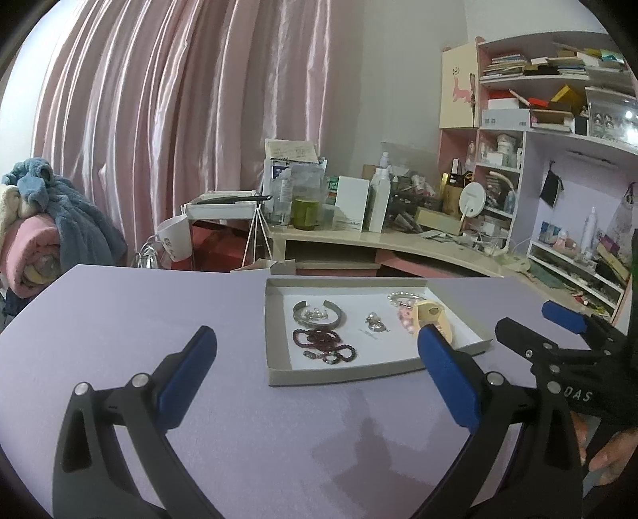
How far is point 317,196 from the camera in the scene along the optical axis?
0.814 meters

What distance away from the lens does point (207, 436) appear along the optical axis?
0.149 metres

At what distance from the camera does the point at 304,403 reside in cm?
20.1

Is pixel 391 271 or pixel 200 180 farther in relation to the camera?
pixel 200 180

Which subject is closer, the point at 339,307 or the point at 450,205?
the point at 339,307

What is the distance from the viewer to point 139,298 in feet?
1.007

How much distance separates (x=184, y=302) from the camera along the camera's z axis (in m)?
0.325

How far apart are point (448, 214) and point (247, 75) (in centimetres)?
116.6

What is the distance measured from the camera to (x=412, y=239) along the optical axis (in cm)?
88.2

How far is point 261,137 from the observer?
959 mm

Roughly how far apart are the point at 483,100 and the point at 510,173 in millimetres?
425

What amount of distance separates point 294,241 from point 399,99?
3.093 ft

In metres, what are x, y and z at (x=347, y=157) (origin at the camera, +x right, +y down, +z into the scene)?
(0.140, -0.493, 1.090)

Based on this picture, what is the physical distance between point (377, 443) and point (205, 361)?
16.7 centimetres

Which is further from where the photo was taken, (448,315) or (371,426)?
(448,315)

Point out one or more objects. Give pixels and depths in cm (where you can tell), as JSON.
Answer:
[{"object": "pearl bracelet", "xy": [403, 298]}, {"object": "dark red bead bracelet", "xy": [321, 344]}, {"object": "shallow grey tray", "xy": [275, 339], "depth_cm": 27.9}, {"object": "yellow watch", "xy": [432, 315], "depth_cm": 31.6}, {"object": "silver cuff bangle", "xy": [318, 313]}]

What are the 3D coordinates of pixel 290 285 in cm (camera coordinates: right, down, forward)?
(-4.3, 3.9, 38.4)

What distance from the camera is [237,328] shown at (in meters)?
0.292
